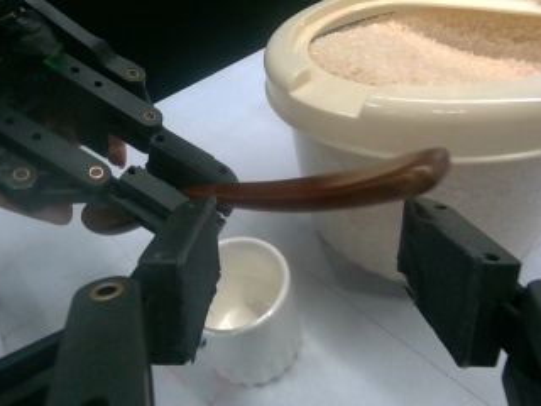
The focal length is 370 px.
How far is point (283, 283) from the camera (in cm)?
19.2
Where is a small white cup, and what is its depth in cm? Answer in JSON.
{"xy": [249, 308], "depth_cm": 24.9}
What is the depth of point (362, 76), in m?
0.18
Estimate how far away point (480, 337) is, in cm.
7.3
